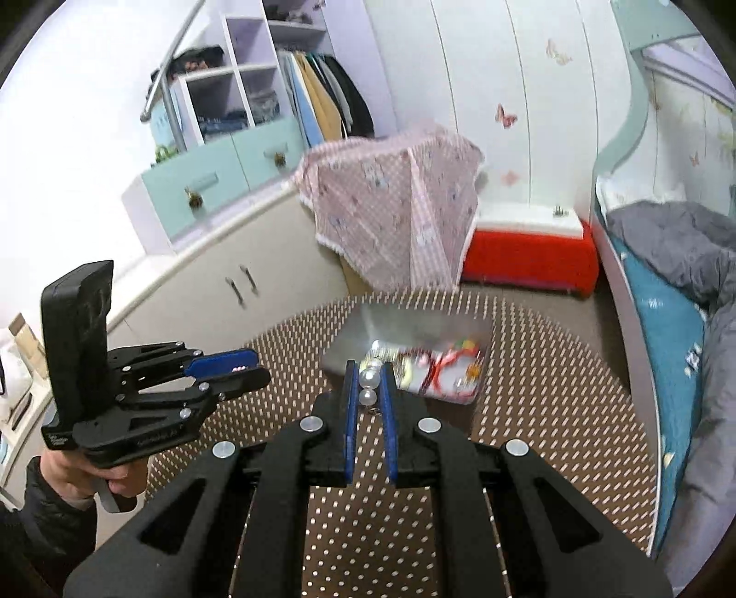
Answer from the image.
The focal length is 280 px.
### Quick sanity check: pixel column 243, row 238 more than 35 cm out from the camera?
yes

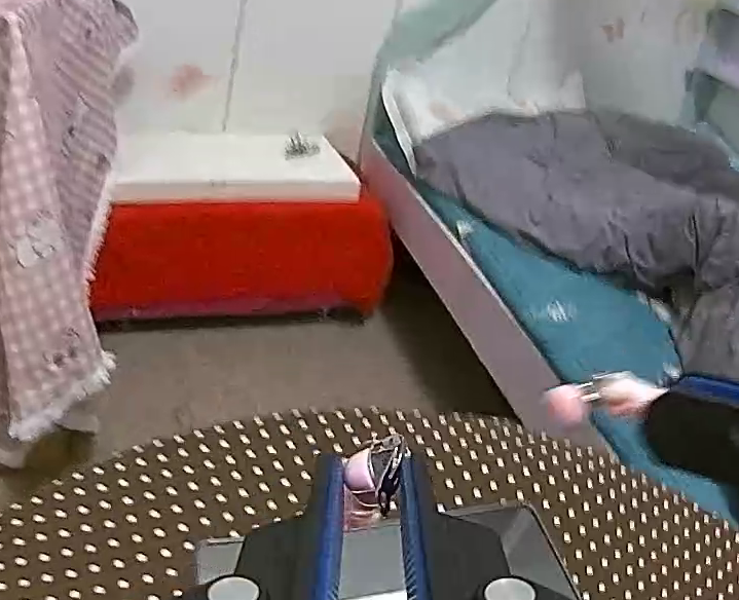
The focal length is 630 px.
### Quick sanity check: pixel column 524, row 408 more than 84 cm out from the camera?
yes

